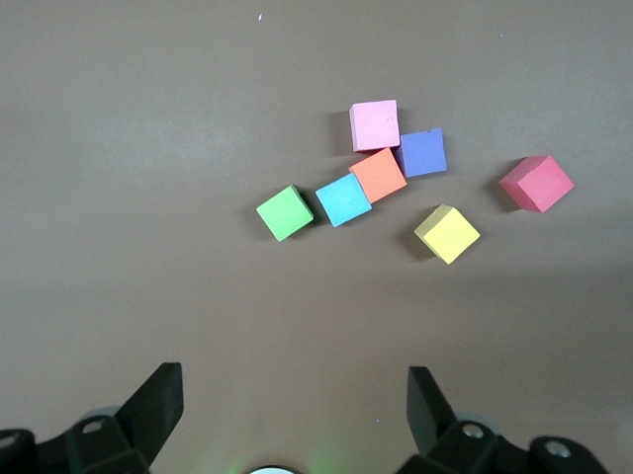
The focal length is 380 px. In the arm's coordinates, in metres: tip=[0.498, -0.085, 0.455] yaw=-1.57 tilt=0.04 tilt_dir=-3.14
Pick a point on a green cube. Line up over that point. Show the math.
Green cube: at (284, 212)
Spot straight below the gripper: (313, 242)
Offset right in the image: about -0.039 m
Offset up in the image: about 0.051 m
Image right, in the arm's axes = (cos(yaw), sin(yaw)) = (cos(-1.57), sin(-1.57)) = (0.001, -1.000)
Image up, in the arm's axes = (-sin(yaw), cos(yaw)) = (1.000, 0.001)
Move = offset right * image right + offset up * image up = -0.039 * (0.001, -1.000) + 0.051 * (1.000, 0.001) = (0.051, 0.039) m
Goal = tip + move = (0.498, -0.085) + (0.051, 0.039) = (0.549, -0.046) m
Length of the move = sqrt(0.051^2 + 0.039^2) = 0.064 m
Lined up to begin with (within 0.02 m)? 0.064 >= 0.02, so no
